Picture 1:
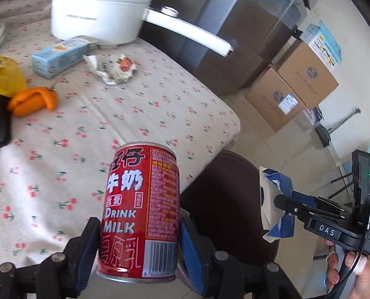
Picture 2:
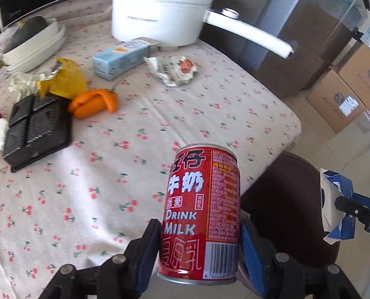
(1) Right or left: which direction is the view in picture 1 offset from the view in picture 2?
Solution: right
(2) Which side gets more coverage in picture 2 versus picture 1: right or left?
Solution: left
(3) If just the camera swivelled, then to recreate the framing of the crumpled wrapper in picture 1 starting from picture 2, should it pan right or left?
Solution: right
